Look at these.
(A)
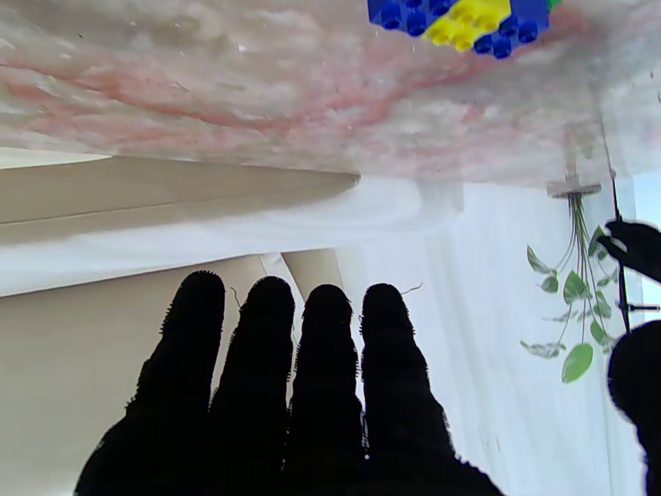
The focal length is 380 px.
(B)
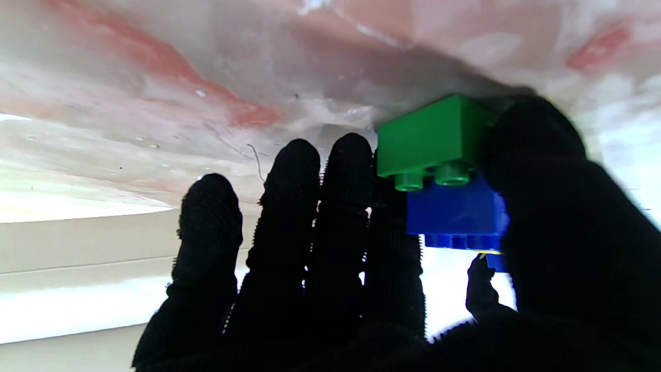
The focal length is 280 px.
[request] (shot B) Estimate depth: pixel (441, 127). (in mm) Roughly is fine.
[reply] 82 mm
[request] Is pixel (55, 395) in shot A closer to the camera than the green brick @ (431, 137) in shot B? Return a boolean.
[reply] False
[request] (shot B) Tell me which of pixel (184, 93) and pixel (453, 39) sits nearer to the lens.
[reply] Pixel (453, 39)
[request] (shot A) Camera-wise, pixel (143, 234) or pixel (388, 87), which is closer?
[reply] Pixel (388, 87)
